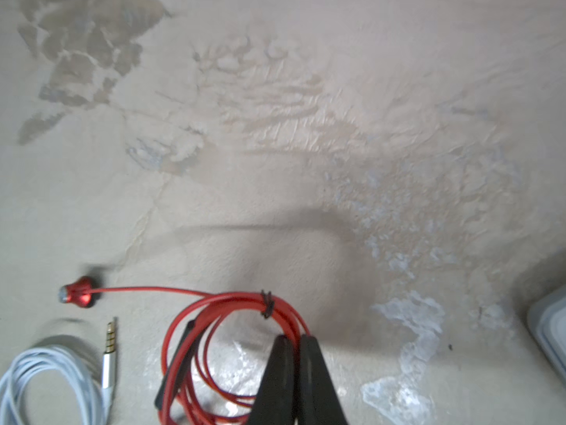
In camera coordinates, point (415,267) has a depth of 12.7 centimeters.
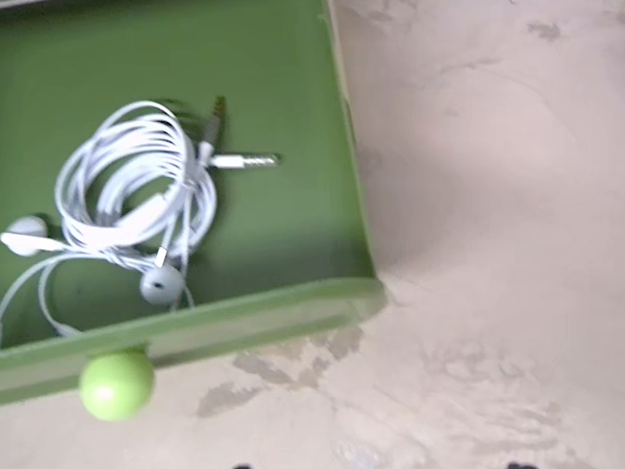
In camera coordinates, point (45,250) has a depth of 25.3 centimeters.
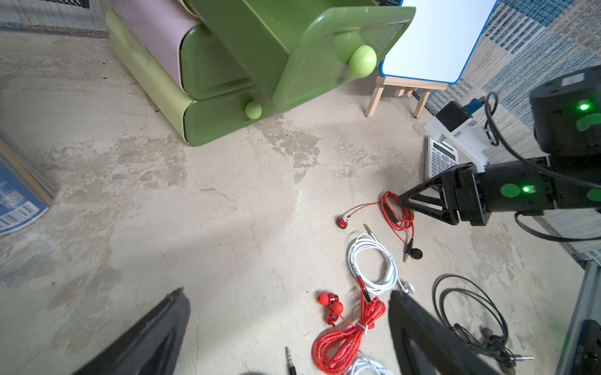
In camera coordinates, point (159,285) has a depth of 19.6 centimeters.
